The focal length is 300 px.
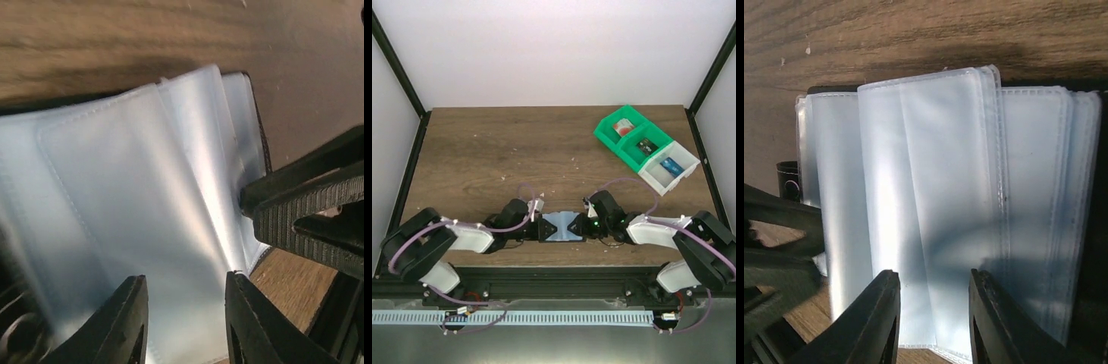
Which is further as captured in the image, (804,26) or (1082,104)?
(804,26)

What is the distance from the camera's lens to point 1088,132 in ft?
0.222

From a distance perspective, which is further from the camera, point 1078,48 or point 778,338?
point 778,338

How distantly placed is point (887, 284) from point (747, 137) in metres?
0.219

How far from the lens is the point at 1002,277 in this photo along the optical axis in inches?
3.37

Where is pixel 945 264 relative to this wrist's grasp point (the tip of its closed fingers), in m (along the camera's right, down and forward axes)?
(0.003, -0.008, 0.001)

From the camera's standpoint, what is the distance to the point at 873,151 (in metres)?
0.102

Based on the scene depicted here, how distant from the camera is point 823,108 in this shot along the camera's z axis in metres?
0.129

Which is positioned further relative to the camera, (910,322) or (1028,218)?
(910,322)

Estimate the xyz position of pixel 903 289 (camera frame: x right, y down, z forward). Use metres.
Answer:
(-0.008, 0.039, 0.107)

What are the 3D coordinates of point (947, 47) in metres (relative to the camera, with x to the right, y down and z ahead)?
(0.007, -0.046, 0.101)

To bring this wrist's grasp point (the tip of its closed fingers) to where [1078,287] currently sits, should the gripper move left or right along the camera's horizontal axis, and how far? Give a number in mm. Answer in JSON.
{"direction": "right", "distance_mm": 37}

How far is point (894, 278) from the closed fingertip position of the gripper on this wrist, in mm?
15

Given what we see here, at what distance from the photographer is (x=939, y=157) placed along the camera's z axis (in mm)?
89

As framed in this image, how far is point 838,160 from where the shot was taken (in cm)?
12.6

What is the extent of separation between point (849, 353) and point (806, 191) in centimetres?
11.1

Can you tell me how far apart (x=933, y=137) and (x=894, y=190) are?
0.024 meters

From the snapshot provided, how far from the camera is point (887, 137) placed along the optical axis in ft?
0.320

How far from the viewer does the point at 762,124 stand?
0.219m

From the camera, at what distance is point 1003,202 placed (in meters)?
0.081

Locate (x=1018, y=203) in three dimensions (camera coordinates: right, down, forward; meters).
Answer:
(0.025, 0.006, 0.079)

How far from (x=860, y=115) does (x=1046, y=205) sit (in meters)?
0.068

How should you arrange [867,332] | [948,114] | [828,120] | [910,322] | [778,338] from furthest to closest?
[778,338], [828,120], [910,322], [948,114], [867,332]

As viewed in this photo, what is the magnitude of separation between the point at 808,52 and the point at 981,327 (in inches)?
6.26

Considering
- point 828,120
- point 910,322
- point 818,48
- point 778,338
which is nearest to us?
point 910,322

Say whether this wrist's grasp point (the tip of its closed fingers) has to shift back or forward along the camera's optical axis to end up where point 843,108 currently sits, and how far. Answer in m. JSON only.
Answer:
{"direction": "forward", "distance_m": 0.030}

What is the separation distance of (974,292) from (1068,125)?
51 mm
